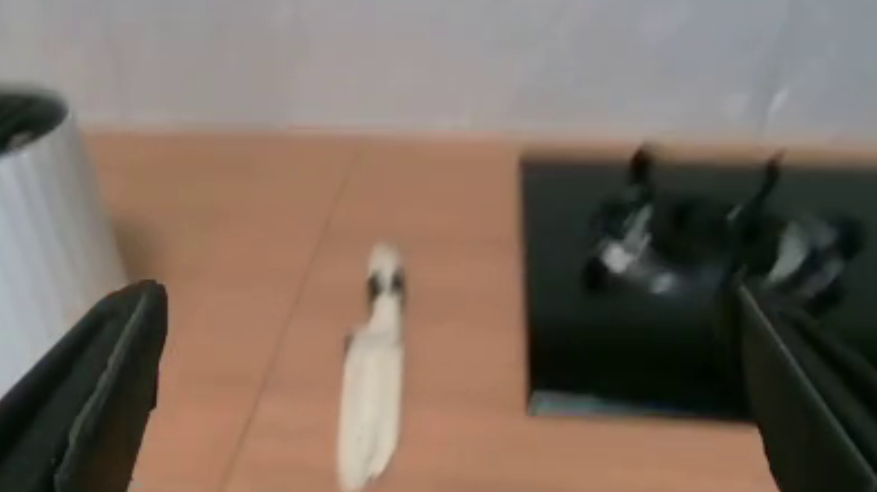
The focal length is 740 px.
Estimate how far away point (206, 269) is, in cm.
65.1
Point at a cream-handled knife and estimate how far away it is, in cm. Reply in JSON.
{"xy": [372, 396], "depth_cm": 50.1}
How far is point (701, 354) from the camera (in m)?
0.54
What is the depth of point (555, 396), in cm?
50.8
